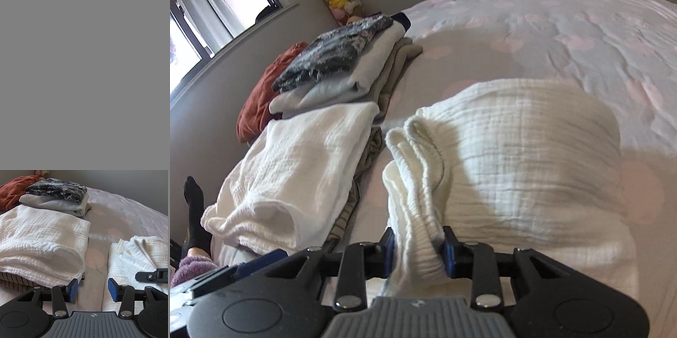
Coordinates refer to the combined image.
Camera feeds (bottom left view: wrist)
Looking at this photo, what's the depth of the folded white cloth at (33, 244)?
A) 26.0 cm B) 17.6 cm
B) 17.6 cm

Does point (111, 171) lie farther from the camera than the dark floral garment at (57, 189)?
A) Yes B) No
A) Yes

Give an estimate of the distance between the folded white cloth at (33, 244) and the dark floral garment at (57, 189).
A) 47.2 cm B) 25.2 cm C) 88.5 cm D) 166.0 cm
B) 25.2 cm

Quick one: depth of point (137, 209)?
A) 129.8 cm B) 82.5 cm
B) 82.5 cm

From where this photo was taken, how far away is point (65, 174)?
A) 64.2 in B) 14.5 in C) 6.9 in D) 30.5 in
A) 64.2 in

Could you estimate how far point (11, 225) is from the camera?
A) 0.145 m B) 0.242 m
B) 0.242 m

